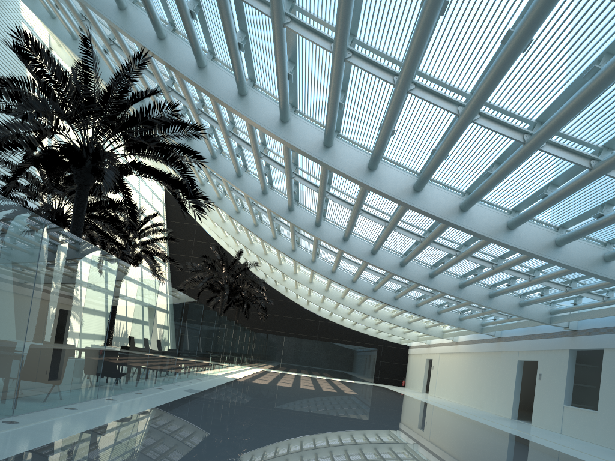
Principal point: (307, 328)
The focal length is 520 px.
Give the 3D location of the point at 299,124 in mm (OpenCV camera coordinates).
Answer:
(-155, -3885, 9998)

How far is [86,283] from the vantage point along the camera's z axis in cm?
855

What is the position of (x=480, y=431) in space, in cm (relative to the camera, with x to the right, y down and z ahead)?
(454, 274, 1377)

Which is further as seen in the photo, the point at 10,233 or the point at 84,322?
the point at 84,322

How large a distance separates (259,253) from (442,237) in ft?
53.8

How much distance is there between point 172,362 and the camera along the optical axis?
14.9 meters

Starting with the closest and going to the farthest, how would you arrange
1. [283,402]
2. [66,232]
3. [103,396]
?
1. [66,232]
2. [103,396]
3. [283,402]

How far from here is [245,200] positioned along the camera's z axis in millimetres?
18751

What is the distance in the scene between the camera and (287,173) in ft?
42.0

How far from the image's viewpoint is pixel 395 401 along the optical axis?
870 inches

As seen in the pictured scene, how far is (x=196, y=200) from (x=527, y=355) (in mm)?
14047

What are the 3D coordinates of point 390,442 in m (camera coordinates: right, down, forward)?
(1.50, 2.08, 9.49)

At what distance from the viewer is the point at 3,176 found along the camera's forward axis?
597 inches

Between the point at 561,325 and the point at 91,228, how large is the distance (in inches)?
592

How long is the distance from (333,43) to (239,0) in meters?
1.89

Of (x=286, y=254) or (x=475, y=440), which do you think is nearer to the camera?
(x=475, y=440)

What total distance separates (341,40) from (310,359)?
33.3 meters

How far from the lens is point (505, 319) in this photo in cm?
1948

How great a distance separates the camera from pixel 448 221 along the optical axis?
9.93m

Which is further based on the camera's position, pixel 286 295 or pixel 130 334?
pixel 286 295

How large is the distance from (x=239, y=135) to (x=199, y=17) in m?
4.64

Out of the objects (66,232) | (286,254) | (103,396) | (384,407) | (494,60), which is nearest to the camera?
(494,60)

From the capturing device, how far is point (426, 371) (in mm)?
34750
